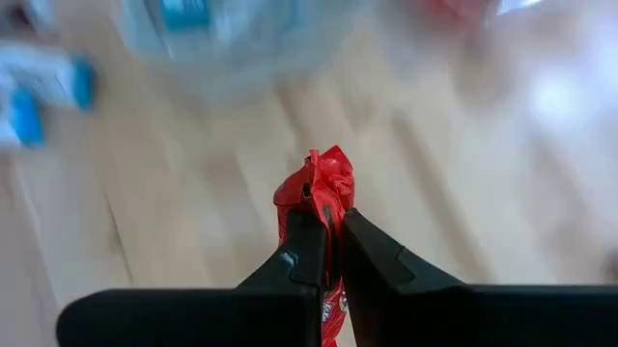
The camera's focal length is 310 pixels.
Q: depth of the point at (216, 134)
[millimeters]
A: 217 millimeters
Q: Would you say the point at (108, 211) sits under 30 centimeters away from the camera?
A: Yes
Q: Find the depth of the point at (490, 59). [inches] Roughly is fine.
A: 10 inches
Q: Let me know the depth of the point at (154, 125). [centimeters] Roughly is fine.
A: 21 centimeters
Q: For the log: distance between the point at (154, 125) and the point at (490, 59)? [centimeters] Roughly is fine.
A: 26 centimeters
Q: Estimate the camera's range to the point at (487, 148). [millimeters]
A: 235 millimeters
